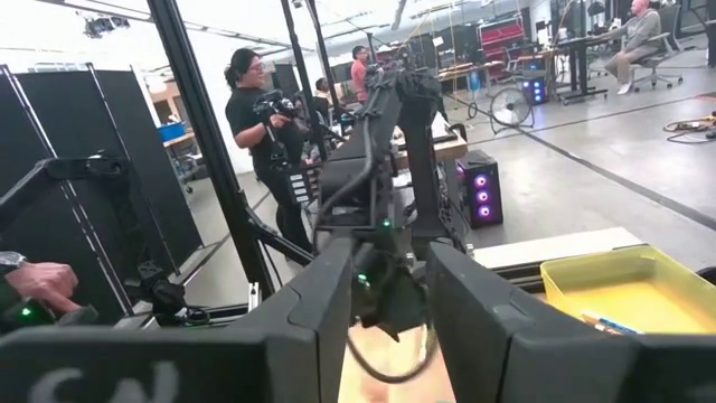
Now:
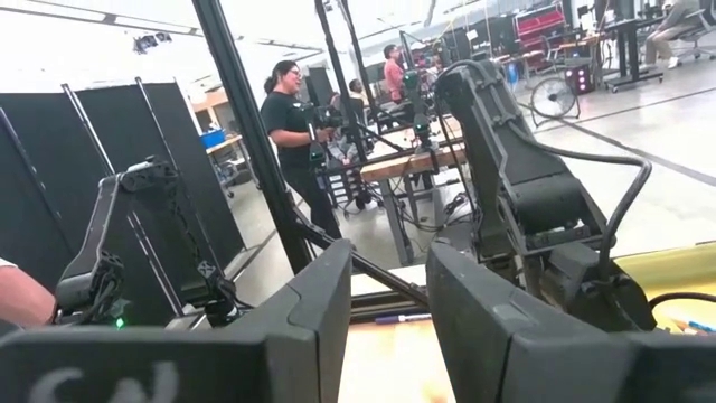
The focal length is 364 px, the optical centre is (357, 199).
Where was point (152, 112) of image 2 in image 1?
[105, 100]
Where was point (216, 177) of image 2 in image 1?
[174, 171]
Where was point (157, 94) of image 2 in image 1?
[110, 82]
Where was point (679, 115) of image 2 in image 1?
[620, 130]
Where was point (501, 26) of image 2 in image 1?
[466, 34]
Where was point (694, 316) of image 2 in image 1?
[604, 313]
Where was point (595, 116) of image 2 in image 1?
[547, 127]
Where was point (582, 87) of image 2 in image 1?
[537, 98]
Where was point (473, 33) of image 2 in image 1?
[439, 39]
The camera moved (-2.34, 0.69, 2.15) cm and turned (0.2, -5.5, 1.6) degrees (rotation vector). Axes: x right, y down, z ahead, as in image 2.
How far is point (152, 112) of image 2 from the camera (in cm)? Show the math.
Same point in image 1: (105, 100)
Lens distortion: small
With the camera's turn undone = (105, 100) rotated by (-0.2, 5.5, -1.6) degrees = (151, 113)
Parallax in x = 151 - 152 = -1 px, too small to triangulate
Estimated depth ≈ 266.2 cm
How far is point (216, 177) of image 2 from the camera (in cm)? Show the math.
Same point in image 1: (174, 171)
Lens distortion: small
With the camera's turn undone = (174, 171) rotated by (-0.2, 5.5, -1.6) degrees = (215, 178)
Parallax in x = 215 - 216 = -1 px, too small to triangulate
Estimated depth ≈ 335.1 cm
